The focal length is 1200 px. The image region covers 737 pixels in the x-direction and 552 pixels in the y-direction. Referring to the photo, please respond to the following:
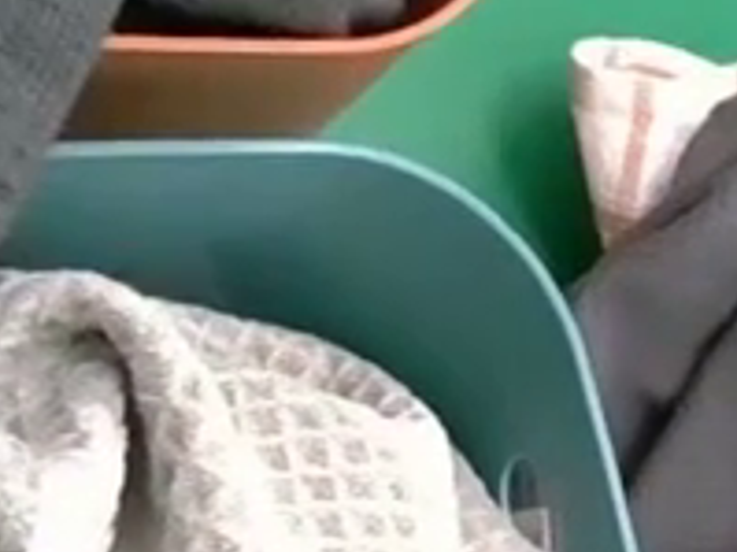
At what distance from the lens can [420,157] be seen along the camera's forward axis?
384 millimetres

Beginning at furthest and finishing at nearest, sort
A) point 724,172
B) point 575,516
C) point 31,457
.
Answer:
point 724,172 → point 575,516 → point 31,457

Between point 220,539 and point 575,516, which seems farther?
point 575,516

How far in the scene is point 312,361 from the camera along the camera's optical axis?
0.241 m

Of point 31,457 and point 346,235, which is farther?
point 346,235

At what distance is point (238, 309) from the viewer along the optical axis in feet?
0.912

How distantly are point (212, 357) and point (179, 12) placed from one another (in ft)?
0.206

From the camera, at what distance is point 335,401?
212mm

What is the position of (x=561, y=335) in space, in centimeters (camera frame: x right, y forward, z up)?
(3.9, 23.7, -1.2)

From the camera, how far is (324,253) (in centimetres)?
25.8

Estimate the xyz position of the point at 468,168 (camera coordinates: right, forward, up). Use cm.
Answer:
(3.3, 38.8, 3.4)

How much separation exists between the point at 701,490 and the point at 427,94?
0.502 feet

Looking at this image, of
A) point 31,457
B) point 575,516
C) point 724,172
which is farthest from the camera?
point 724,172

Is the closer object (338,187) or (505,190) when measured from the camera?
(338,187)

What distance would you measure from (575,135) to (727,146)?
0.048 metres

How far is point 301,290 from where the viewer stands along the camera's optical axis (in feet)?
0.882

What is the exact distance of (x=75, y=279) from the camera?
0.187 m

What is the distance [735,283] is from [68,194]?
0.195m

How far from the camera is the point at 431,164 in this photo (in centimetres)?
38.5

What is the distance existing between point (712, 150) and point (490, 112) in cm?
7.4

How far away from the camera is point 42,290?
0.187 meters

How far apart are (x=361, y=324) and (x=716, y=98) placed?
0.183 m

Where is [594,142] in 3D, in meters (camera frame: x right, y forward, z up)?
(0.068, 0.359, 0.040)
